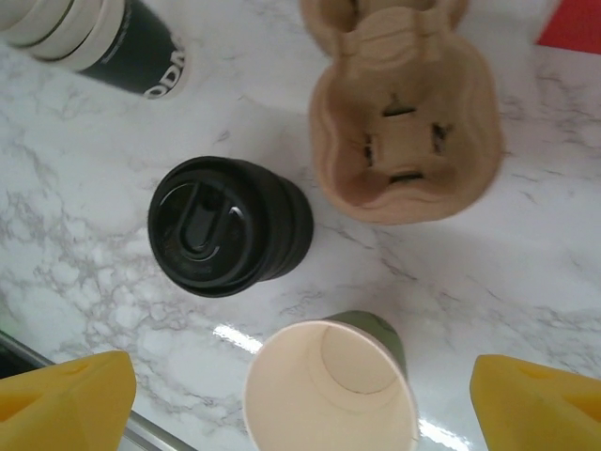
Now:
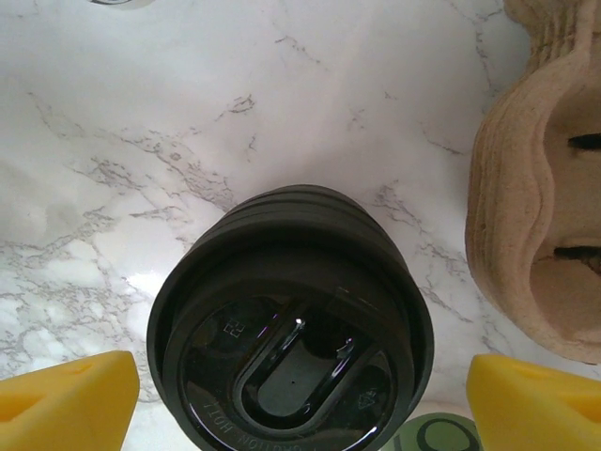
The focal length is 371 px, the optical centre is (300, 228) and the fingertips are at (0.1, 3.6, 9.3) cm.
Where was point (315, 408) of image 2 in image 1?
[212, 241]
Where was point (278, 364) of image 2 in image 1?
[192, 218]
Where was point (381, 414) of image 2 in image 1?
[243, 243]
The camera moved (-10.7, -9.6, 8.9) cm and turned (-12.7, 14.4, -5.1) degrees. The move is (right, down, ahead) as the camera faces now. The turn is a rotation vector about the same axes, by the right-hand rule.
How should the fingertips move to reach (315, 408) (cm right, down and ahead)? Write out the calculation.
Match in image 1: (212, 241)
Lens distortion: small
Without the rotation = (212, 241) rotated by (12.7, -14.4, 5.1) degrees = (105, 141)
Disparity in y = 141 - 408 = -267 px
Pixels from centre = 141 - 228 = -87 px
Depth = (focal length × move down - pixels from centre × move ahead) / disparity = (371 × (-9.6) - (-87) × 8.9) / (-267) = (-3561.6 - (-774.3)) / (-267) = -2787.3 / (-267) = 10.4 cm
Right of the camera = (x - centre x) × depth / focal length = (315 - 300) × 10.4 / 371 = 0.4 cm
Down from the camera = (y - centre y) × depth / focal length = (408 - 228) × 10.4 / 371 = 5.0 cm
Offset = (right, down, depth) - fingertips = (0.4, 5.0, 10.4) - (0.1, 3.6, 9.3) = (0.3, 1.4, 1.1) cm
Is that point where the fingertips would close? maybe
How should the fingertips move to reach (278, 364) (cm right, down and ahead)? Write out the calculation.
Match in image 1: (192, 218)
Lens distortion: small
Without the rotation = (192, 218) rotated by (12.7, -14.4, 5.1) degrees = (79, 111)
Disparity in y = 111 - 364 = -253 px
Pixels from centre = 111 - 228 = -117 px
Depth = (focal length × move down - pixels from centre × move ahead) / disparity = (371 × (-9.6) - (-117) × 8.9) / (-253) = (-3561.6 - (-1041.3)) / (-253) = -2520.3 / (-253) = 10.0 cm
Right of the camera = (x - centre x) × depth / focal length = (278 - 300) × 10.0 / 371 = -0.6 cm
Down from the camera = (y - centre y) × depth / focal length = (364 - 228) × 10.0 / 371 = 3.7 cm
Offset = (right, down, depth) - fingertips = (-0.6, 3.7, 10.0) - (0.1, 3.6, 9.3) = (-0.7, 0.1, 0.7) cm
Is that point where the fingertips would close? maybe
